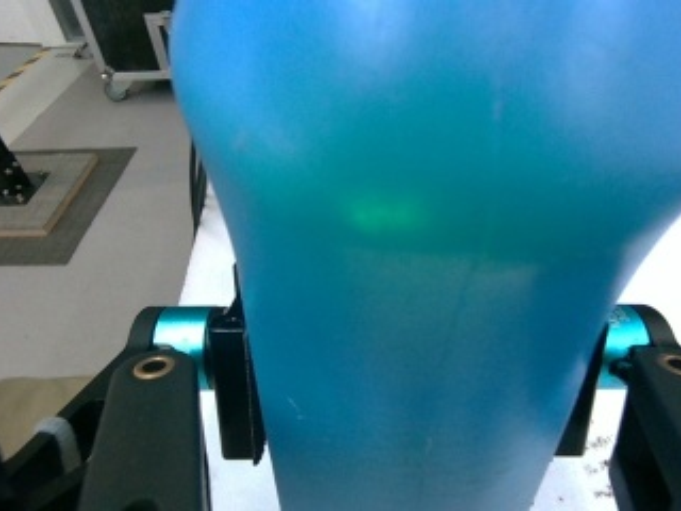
Operator: From the camera, how far is the spot at pixel 522,401 (centimetres)?
Robot: 6.3
Operator: Can you tell how far the spot at pixel 135,113 is from the camera (centimetres)?
Robot: 198.9
Operator: What's the distance from my viewpoint to the spot at pixel 109,96 (centimetres)?
Robot: 206.2
Operator: Give the depth of the spot at pixel 147,382 relative to the camera. [centimetres]
Robot: 6.6
Operator: How far is the spot at pixel 22,465 from me, looking through this camera (centimetres)?
Robot: 6.1
Operator: What is the distance between the spot at pixel 147,382 and the spot at pixel 22,465, measured point to point (centimetres)?
Robot: 1.8
Operator: Quick one: depth of the spot at pixel 656,405 (centimetres)?
Robot: 6.3
